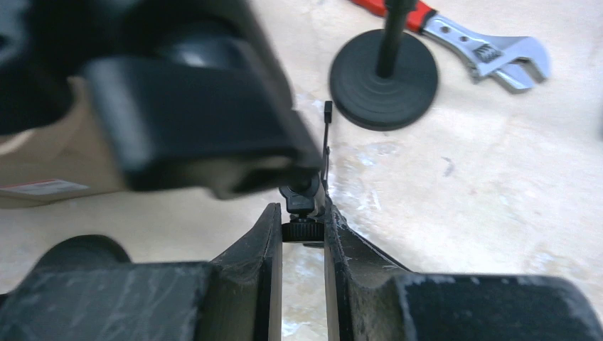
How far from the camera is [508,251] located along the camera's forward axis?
0.873ft

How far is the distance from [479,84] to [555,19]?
0.108 metres

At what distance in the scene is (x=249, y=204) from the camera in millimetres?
304

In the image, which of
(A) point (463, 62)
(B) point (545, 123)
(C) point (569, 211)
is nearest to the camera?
(C) point (569, 211)

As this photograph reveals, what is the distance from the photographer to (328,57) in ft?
1.096

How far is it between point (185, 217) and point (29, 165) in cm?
13.3

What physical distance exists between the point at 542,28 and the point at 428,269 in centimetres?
27.3

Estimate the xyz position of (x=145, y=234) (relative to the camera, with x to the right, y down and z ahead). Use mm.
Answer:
(-164, 60, 310)

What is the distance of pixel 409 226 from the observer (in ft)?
0.923

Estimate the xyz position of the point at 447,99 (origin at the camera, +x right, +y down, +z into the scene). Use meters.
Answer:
(0.140, -0.076, 0.306)

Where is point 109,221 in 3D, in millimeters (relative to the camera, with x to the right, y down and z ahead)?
(-205, 48, 318)

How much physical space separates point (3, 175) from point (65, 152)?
8.1cm

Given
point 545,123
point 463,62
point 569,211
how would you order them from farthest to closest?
point 463,62 > point 545,123 > point 569,211

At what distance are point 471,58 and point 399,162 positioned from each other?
128mm

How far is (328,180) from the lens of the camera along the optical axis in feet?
0.986

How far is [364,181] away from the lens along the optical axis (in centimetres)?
29.7

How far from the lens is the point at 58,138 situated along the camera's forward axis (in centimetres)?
16.0

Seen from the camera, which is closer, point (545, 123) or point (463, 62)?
point (545, 123)

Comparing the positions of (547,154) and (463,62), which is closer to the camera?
(547,154)

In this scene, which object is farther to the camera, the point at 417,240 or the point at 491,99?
the point at 491,99

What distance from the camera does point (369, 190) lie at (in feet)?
0.964

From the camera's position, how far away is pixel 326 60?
1.095 feet

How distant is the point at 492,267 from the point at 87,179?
353 mm
